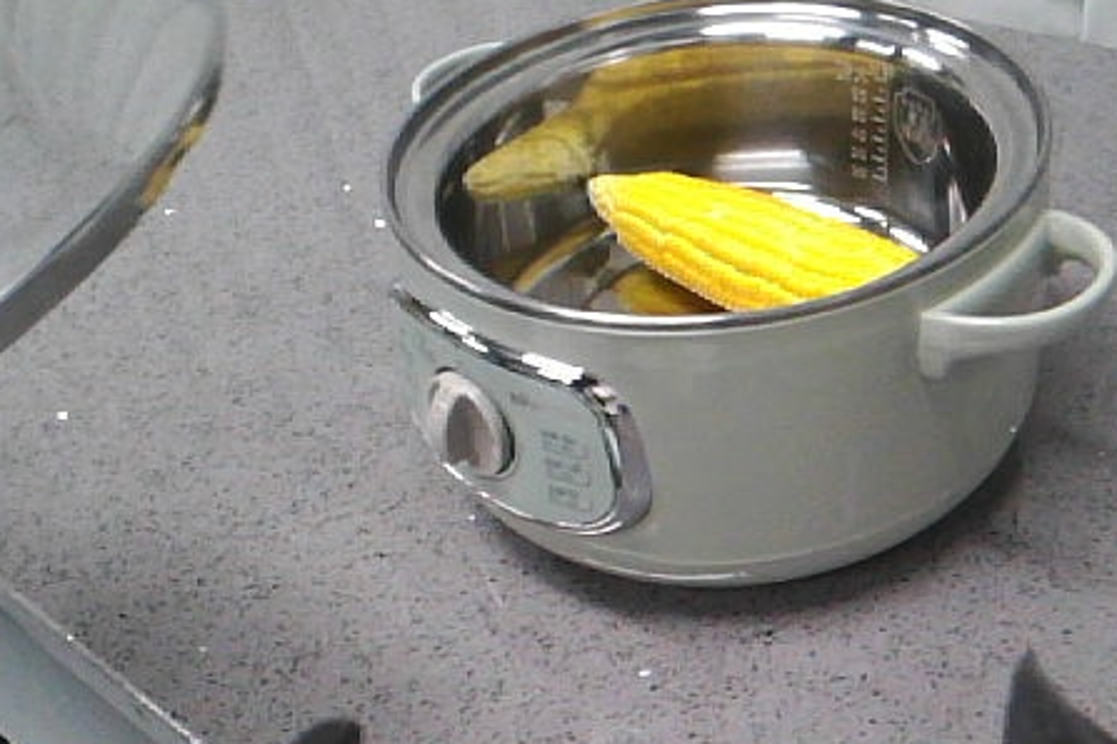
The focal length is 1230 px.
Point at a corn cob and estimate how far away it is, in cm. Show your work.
Pixel: (713, 86)
Endpoints: (494, 150), (858, 53)
Size in pixels = √((858 - 494)² + (150 - 53)²) = 377 px
Real size ≈ 15.4 cm
Depth = focal length · real size / size in pixels = 1230 · 15.4 / 377 = 50.2 cm
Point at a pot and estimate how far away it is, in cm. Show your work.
Pixel: (690, 448)
Endpoints: (407, 337), (1098, 231)
Size in pixels = √((1098 - 407)² + (337 - 231)²) = 699 px
Real size ≈ 22.9 cm
Depth = focal length · real size / size in pixels = 1230 · 22.9 / 699 = 40.3 cm
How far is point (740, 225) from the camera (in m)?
0.472
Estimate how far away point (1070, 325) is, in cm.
36.5
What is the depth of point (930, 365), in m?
0.381
